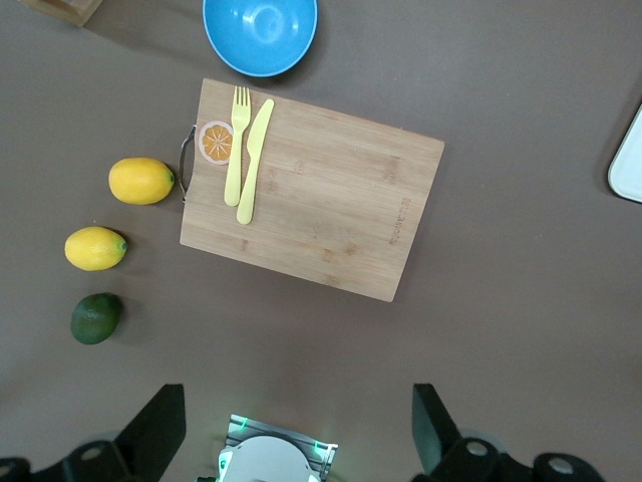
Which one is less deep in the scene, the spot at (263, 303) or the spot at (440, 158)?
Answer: The spot at (440, 158).
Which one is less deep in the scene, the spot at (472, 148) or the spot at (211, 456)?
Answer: The spot at (472, 148).
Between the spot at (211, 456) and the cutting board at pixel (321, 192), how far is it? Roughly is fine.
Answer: About 53 cm.
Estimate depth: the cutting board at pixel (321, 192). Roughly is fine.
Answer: About 54 cm.
